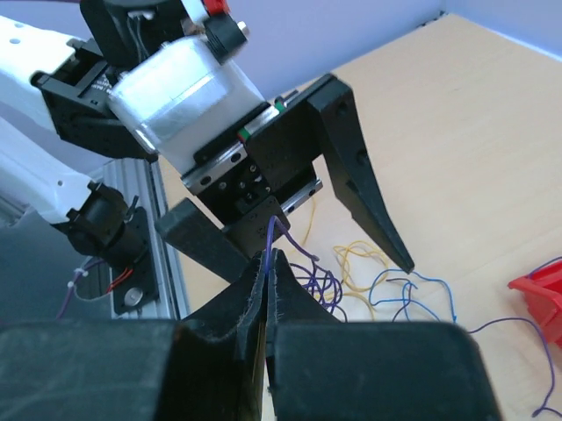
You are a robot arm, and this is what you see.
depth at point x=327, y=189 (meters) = 0.543
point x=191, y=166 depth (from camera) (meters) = 0.180
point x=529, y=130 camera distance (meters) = 0.504
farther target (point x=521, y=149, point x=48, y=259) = point x=48, y=259
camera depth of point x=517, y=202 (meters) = 0.443
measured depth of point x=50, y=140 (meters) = 0.685
